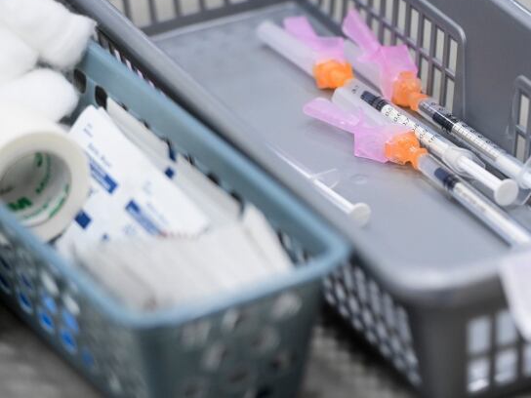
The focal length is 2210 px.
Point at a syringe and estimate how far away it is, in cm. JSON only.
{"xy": [428, 139], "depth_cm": 94.6}
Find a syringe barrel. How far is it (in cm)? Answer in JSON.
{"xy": [486, 149], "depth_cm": 93.9}
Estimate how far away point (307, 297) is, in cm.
77.8
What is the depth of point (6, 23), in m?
0.900
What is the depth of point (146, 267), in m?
0.788
